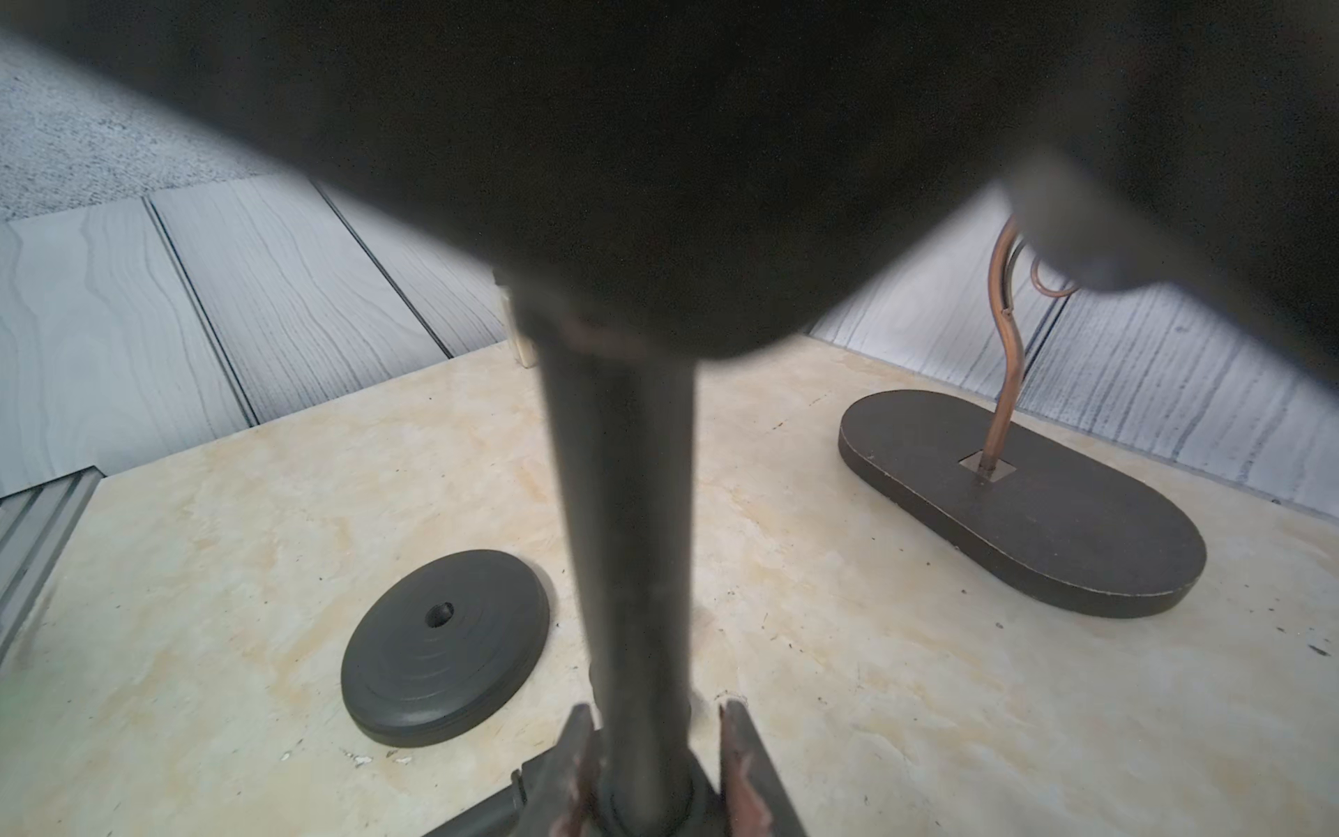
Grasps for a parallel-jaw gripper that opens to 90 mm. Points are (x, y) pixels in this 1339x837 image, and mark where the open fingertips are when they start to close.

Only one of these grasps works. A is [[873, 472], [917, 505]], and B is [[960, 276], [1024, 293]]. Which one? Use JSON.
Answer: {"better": "B", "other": "too_narrow"}

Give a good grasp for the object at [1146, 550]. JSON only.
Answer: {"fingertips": [[975, 294], [1041, 269]]}

